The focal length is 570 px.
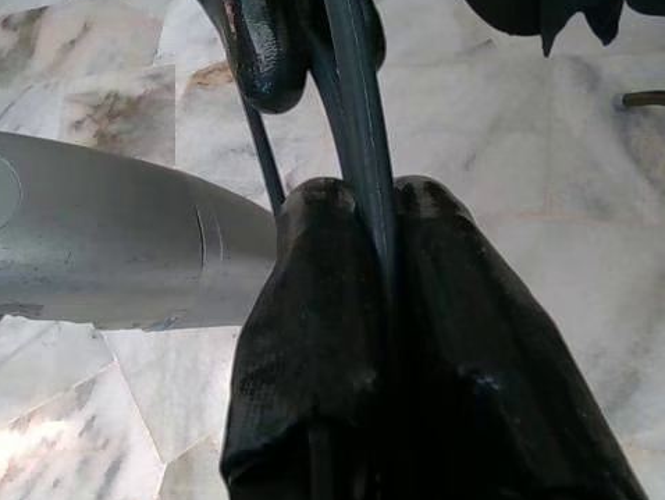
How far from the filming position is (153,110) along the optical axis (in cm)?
117.9

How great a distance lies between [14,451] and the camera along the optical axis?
969mm

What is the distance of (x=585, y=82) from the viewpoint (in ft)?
3.047

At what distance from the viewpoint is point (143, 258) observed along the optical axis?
25.6 cm

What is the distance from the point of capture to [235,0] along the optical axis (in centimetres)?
10.5

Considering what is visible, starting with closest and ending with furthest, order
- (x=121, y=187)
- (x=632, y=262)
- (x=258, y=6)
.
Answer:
(x=258, y=6) → (x=121, y=187) → (x=632, y=262)

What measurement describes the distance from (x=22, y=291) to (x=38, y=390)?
92.0 centimetres

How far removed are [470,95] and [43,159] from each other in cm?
87.3

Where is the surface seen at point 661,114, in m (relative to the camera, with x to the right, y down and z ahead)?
(0.507, -0.208, 0.867)

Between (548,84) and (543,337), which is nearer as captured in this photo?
(543,337)

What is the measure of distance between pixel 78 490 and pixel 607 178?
96.2cm

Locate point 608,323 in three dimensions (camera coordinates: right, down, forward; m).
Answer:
(0.372, 0.099, 0.762)

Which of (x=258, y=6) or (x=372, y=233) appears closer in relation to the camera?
(x=372, y=233)

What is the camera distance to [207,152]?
42.45 inches

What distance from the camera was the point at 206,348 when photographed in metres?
0.937

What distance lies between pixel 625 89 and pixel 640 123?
69mm

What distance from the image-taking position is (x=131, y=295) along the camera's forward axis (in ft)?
0.858

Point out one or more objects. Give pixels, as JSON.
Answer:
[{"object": "wire", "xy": [348, 25]}]
